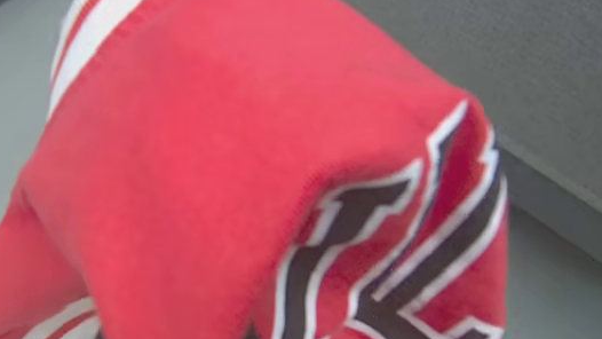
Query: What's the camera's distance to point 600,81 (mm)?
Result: Roughly 368mm.
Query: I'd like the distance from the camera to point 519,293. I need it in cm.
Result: Roughly 50cm.
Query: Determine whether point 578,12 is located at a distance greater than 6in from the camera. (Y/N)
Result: Y.
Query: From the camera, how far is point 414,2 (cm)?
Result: Roughly 42cm.
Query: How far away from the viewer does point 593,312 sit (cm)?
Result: Roughly 51cm.
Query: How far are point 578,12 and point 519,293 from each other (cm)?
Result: Roughly 24cm.
